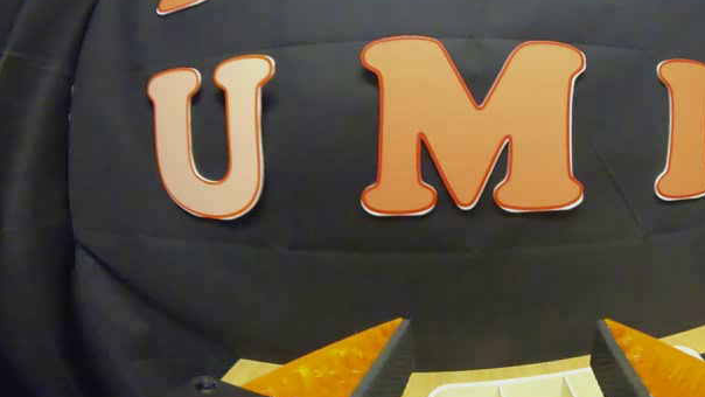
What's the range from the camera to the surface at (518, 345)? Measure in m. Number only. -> 0.619
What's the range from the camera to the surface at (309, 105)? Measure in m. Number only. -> 0.616
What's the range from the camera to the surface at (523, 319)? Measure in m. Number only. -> 0.606
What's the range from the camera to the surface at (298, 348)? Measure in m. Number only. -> 0.734
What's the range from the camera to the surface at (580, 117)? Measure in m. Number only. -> 0.503
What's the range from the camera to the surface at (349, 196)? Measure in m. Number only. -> 0.624
